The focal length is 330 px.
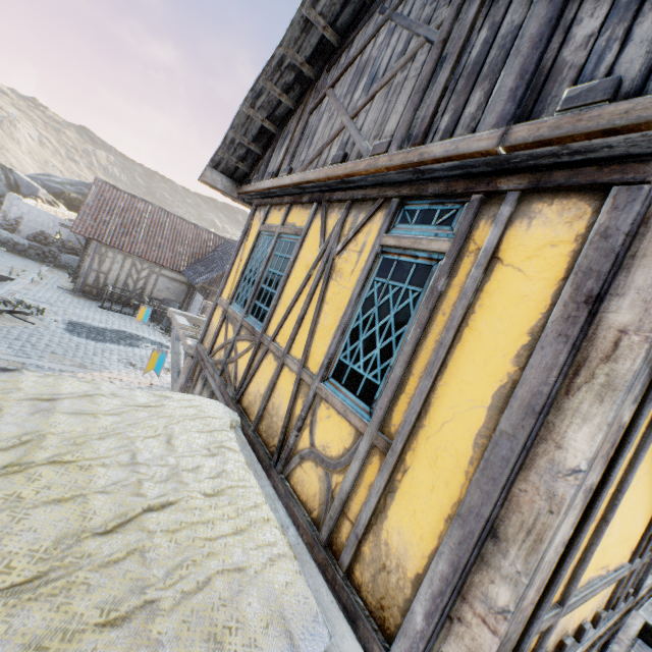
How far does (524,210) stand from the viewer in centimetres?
195

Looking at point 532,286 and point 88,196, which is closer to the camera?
point 532,286

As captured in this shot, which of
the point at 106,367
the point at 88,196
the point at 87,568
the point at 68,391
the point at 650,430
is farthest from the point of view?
the point at 88,196

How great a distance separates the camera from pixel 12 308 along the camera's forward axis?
11883 mm

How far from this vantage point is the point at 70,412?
2580 millimetres

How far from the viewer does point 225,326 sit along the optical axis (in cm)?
526

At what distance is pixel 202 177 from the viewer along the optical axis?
19.1 ft

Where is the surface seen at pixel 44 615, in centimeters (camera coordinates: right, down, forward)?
(-113, 116, 131)

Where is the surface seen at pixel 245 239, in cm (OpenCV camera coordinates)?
(-145, -154, 584)

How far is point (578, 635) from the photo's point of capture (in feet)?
8.14

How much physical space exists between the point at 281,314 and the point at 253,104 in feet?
11.0

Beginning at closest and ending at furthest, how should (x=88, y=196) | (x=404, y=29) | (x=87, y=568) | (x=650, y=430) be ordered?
(x=87, y=568) < (x=650, y=430) < (x=404, y=29) < (x=88, y=196)

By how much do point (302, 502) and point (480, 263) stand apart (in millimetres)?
2290

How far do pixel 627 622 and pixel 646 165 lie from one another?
4356 millimetres

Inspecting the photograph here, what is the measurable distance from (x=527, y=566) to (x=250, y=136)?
6.05m

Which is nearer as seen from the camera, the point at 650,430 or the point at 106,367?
the point at 650,430

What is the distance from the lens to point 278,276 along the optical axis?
4.32m

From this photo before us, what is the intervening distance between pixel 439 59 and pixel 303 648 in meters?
3.95

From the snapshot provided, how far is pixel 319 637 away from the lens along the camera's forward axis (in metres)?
1.68

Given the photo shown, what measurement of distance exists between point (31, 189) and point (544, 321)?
38.0m

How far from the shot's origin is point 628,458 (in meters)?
1.77

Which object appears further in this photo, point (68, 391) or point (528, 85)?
point (68, 391)

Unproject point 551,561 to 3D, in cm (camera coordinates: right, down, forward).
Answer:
(108, 112, 155)
